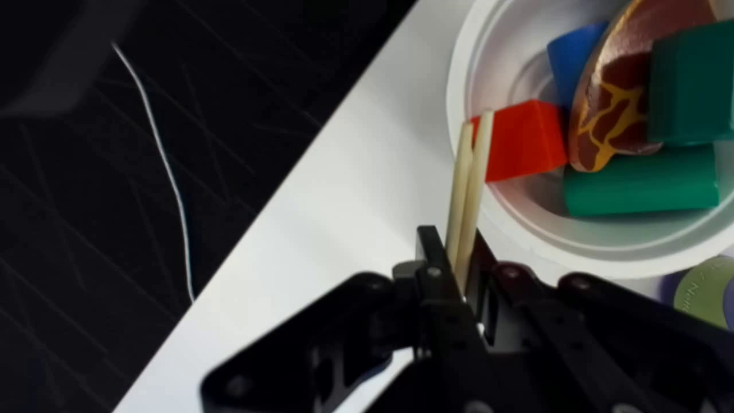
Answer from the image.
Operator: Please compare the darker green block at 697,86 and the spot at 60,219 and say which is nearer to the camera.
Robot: the darker green block at 697,86
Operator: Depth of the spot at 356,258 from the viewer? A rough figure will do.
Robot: 26 centimetres
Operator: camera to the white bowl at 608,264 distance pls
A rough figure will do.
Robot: 19 centimetres
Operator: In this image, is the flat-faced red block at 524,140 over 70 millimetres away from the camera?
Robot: yes
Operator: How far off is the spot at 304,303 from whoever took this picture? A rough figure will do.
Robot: 27 centimetres
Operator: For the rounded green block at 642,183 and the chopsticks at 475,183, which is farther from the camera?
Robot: the rounded green block
